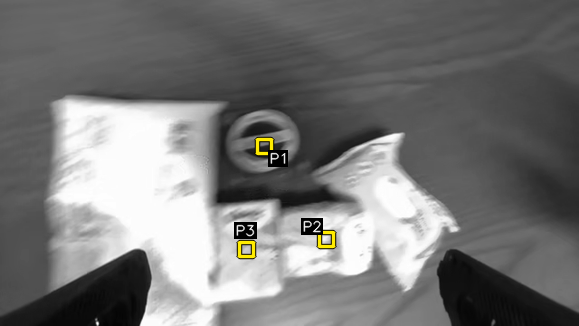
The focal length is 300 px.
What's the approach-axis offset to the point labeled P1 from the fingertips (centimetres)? 16.4cm.
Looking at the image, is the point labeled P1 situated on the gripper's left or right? Left.
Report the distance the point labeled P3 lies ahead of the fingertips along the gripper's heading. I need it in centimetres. 10.5cm.
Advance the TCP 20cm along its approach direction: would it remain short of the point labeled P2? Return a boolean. False
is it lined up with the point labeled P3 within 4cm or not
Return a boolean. False
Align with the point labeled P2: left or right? Right.
